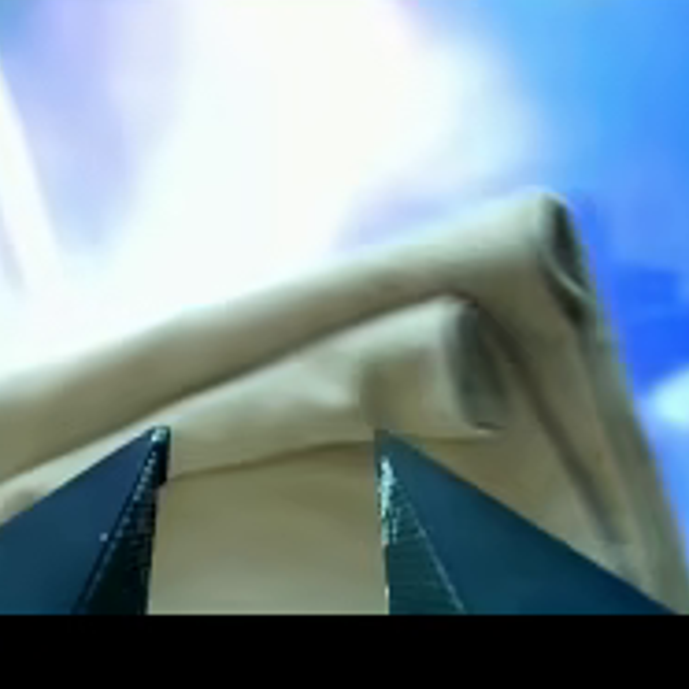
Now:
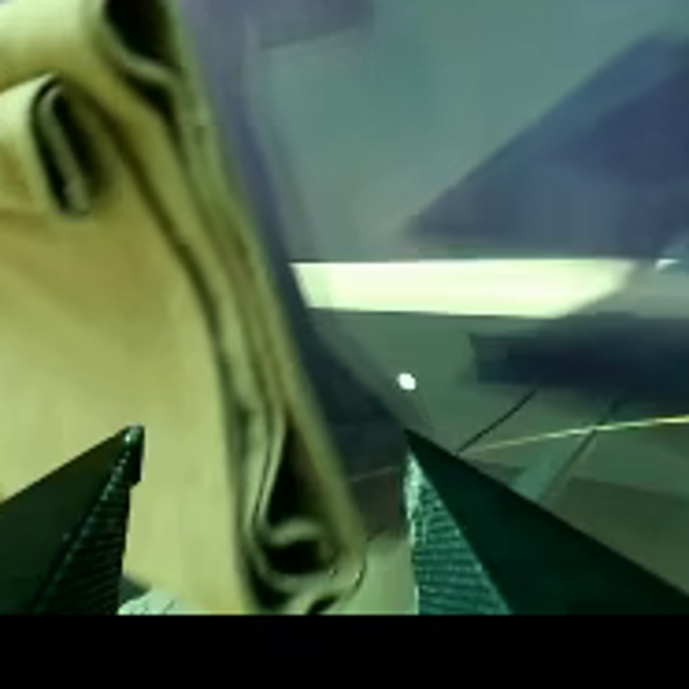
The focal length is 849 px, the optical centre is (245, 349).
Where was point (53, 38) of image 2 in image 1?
[470, 264]
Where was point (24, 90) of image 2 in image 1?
[425, 310]
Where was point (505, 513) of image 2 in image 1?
on the gripper
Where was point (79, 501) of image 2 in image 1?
on the gripper
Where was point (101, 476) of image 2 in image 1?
on the gripper
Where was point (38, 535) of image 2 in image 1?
on the gripper
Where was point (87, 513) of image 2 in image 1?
on the gripper
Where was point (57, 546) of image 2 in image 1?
on the gripper
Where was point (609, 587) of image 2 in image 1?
on the gripper
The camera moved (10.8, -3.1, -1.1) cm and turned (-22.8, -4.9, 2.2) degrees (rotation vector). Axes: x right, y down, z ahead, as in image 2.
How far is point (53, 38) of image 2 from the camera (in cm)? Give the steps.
Match in image 1: (470, 264)
Lens distortion: small
Corrected for the turn = (470, 264) rotated by (22.8, 4.9, -2.2) degrees = (576, -133)
Disparity in x = 576 - 53 = 523 px
Pixels from centre = 576 - 245 = 331 px
Depth = (focal length × move right - pixels from centre × move ahead) / disparity = (849 × 10.8 - 331 × (-1.1)) / 523 = (9169.2 - (-364.1)) / 523 = 9533.3 / 523 = 18.2 cm
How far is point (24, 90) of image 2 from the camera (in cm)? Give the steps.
Match in image 1: (425, 310)
Lens distortion: small
Corrected for the turn = (425, 310) rotated by (22.8, 4.9, -2.2) degrees = (519, -70)
Disparity in x = 519 - 24 = 495 px
Pixels from centre = 519 - 245 = 274 px
Depth = (focal length × move right - pixels from centre × move ahead) / disparity = (849 × 10.8 - 274 × (-1.1)) / 495 = (9169.2 - (-301.4)) / 495 = 9470.6 / 495 = 19.1 cm
